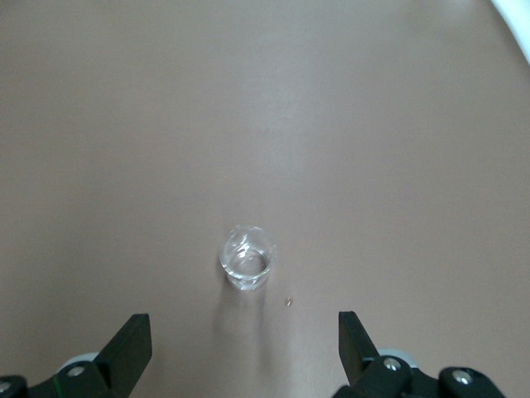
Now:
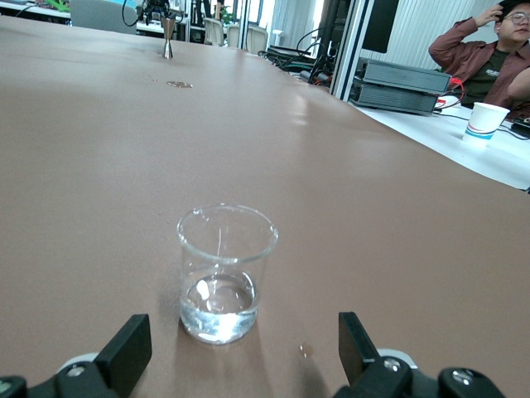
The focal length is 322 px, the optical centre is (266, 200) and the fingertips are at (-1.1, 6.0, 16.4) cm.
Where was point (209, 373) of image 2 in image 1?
[234, 305]
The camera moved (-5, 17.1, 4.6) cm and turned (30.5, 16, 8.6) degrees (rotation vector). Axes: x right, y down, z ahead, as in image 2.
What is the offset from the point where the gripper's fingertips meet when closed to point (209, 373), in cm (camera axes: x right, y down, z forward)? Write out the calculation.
Same point in image 1: (234, 305)
Lens distortion: small
Corrected for the turn = (234, 305) rotated by (-30.5, -16, -8.6) degrees = (141, 605)
Shift in y = 605 − 373 = 232 px
Pixels from centre = 605 − 200 = 405 px
Depth = (focal length × move down − pixels from centre × move ahead) / shift = (322 × 17.1 − 405 × 4.6) / 232 = (5506.2 − 1863) / 232 = 3643.2 / 232 = 15.7 cm
Right of the camera = (x − centre x) × depth / focal length = (209 − 266) × 15.7 / 322 = -2.8 cm
Down from the camera = (y − centre y) × depth / focal length = (373 − 200) × 15.7 / 322 = 8.4 cm
Offset = (right, down, depth) − fingertips = (-2.8, 8.4, 15.7) − (-1.1, 6.0, 16.4) = (-1.7, 2.4, -0.7) cm
Is that point where the fingertips would close? no
